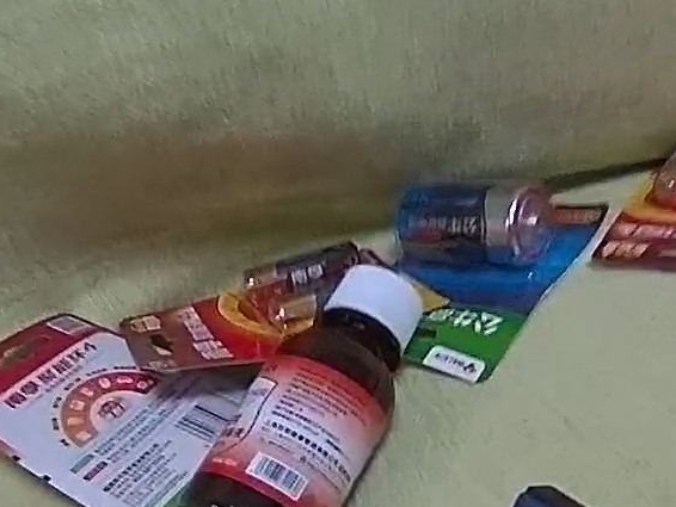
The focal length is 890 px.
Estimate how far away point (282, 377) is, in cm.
27.2
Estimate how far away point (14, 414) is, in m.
0.318
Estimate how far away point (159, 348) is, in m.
0.349
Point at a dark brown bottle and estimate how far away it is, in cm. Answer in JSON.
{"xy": [271, 490], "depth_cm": 24.7}
